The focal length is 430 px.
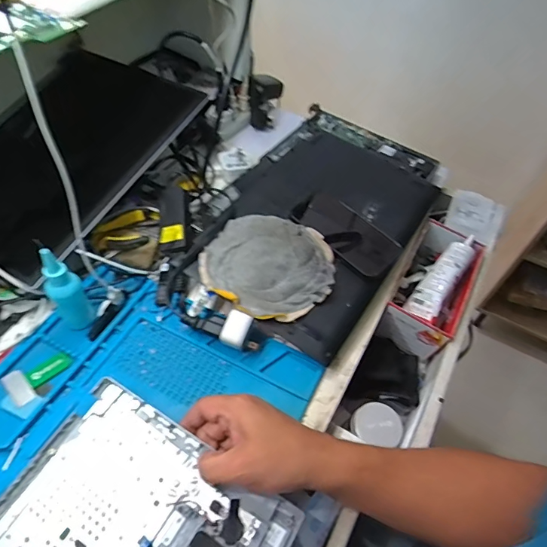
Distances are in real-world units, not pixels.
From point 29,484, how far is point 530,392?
1313 millimetres

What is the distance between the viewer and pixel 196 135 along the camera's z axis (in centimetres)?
74.1

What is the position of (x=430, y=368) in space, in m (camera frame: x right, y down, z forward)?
(0.220, 0.133, 0.596)

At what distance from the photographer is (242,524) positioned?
0.376m

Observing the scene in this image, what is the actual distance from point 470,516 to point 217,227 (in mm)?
411

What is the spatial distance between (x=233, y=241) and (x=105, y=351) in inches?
7.88

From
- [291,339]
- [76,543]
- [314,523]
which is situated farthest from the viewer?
[291,339]

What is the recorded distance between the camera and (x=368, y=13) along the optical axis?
0.927 meters

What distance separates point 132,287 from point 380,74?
98.8 cm

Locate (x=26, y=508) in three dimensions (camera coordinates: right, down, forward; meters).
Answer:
(-0.218, 0.208, 0.376)

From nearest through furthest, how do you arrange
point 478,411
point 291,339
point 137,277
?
point 291,339 < point 137,277 < point 478,411

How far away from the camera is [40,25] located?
1.251 ft

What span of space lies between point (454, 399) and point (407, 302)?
0.806 m

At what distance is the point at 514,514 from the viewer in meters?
0.355

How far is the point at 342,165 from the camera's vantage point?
635mm

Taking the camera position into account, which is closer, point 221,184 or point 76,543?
point 76,543

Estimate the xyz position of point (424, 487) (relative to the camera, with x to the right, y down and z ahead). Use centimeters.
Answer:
(13.1, 18.5, 36.9)

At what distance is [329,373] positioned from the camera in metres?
0.494

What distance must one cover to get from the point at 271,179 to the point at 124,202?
21.6 cm

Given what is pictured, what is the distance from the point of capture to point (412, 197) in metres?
0.632

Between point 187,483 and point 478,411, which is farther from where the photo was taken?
point 478,411

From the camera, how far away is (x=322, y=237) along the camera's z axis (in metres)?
0.558

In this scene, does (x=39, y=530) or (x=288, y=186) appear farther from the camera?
(x=288, y=186)
